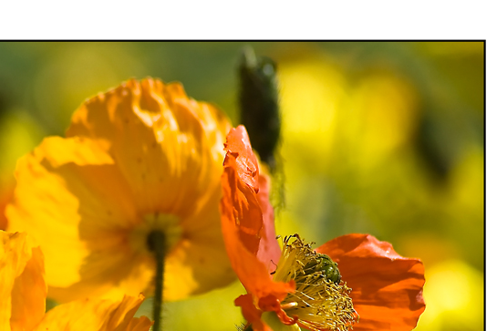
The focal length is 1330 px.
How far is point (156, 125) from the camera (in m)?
0.35
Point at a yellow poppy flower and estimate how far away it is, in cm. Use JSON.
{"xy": [20, 318], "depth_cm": 30.5}
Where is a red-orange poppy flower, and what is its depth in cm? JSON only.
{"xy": [313, 302], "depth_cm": 33.0}
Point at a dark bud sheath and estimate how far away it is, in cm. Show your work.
Location: (260, 104)
Edges: (251, 47), (272, 171)
Size in the image = sqrt((272 - 251)^2 + (171 - 47)^2) = 126 px
True size ≈ 3.5 cm
Distance = focal length * true size / size in the image = 1330 * 3.5 / 126 = 36.9 cm
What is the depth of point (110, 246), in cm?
36.7
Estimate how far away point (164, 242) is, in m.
0.36
